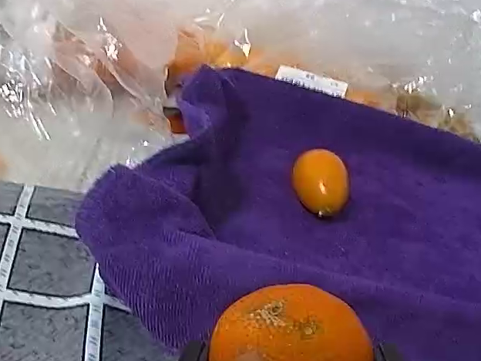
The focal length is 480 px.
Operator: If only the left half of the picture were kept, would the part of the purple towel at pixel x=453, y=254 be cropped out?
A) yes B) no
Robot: A)
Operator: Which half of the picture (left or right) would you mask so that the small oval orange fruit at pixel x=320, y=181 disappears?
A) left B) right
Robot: B)
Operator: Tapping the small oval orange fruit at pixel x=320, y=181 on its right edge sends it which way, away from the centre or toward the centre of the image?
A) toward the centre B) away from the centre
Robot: A)
